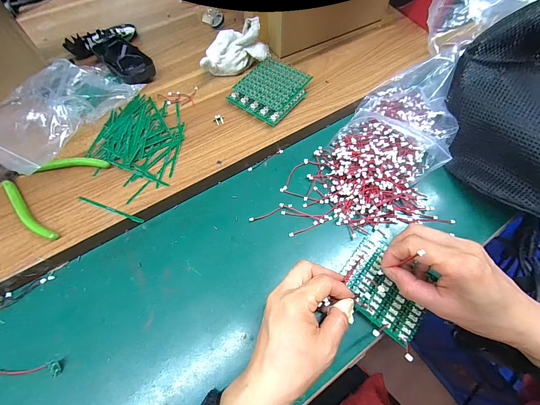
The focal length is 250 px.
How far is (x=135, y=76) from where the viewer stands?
1.194ft

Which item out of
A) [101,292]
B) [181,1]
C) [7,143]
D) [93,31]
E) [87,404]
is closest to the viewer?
[87,404]

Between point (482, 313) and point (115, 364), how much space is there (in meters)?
0.331

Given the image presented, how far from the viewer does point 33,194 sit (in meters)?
0.303

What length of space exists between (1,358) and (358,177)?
0.429 meters

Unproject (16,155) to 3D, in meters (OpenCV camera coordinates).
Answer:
(-0.311, -0.058, 0.308)

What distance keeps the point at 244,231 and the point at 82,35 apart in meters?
0.455

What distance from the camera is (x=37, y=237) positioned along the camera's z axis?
10.99 inches

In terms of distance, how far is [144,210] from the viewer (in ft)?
0.972

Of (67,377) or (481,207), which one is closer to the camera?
(67,377)

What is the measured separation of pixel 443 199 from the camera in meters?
0.348

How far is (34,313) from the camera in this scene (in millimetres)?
271

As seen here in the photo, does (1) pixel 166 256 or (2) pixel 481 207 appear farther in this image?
(2) pixel 481 207

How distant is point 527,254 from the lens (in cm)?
32.1

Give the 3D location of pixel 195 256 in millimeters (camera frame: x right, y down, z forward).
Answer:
(-88, 64, 297)

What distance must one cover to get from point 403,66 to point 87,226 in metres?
0.504

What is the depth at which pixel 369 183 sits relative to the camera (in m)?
0.312

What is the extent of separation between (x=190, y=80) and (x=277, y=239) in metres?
0.287

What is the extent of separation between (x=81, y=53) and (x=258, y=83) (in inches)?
12.76

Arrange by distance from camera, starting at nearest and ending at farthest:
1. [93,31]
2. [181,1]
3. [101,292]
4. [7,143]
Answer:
[101,292]
[7,143]
[93,31]
[181,1]

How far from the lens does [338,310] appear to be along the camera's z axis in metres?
0.233

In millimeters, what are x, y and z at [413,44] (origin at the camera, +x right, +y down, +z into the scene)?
(250, -273, 436)

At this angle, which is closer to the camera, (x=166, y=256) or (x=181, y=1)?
(x=166, y=256)
